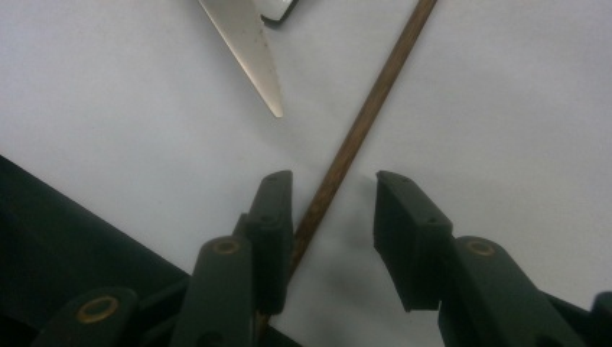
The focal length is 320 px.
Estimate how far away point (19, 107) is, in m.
0.12
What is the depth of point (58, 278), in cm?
11.9
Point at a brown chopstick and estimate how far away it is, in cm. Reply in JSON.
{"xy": [360, 126], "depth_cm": 11.4}
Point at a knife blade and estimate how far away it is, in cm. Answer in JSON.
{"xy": [248, 49], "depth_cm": 9.2}
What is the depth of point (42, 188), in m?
0.12
